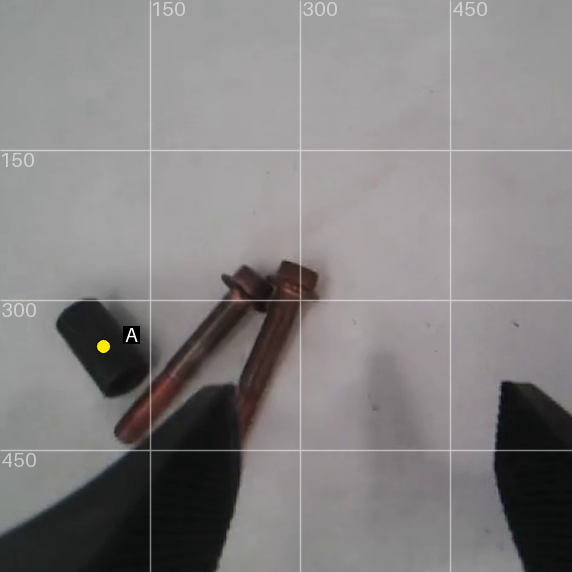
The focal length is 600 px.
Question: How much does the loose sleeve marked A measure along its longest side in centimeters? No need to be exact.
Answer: 4

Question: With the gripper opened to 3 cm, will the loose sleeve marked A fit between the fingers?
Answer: yes

